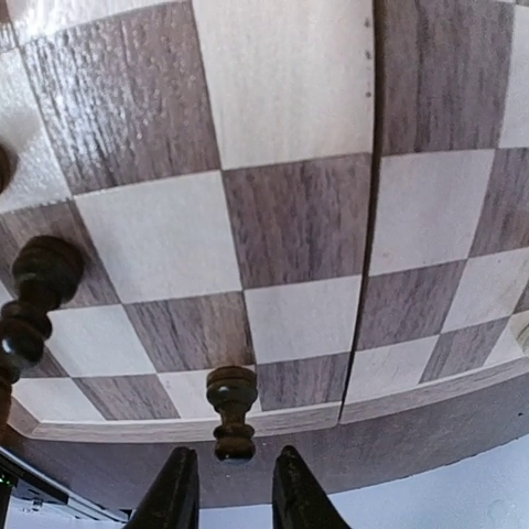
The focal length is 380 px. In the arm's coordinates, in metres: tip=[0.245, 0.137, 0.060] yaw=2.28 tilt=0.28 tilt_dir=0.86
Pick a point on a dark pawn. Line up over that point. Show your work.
Dark pawn: pixel (231, 393)
Spot straight below the gripper: (233, 427)
Offset right in the image ≈ 0.000 m
Offset up in the image ≈ 0.006 m
Image right, in the arm's axes = (cos(yaw), sin(yaw)) = (cos(2.28), sin(2.28)) = (-0.651, 0.759)
Image up, in the arm's axes = (-sin(yaw), cos(yaw)) = (-0.759, -0.651)
Move = offset right · image right + offset up · image up = 0.000 · (-0.651, 0.759) + 0.006 · (-0.759, -0.651) = (-0.005, -0.004) m
Goal = tip + move = (0.245, 0.137) + (-0.005, -0.004) = (0.240, 0.133) m
Length of the move = √((-0.005)² + (-0.004)²) = 0.006 m
Lined up to begin with (within 0.02 m)? 0.006 < 0.02, so yes
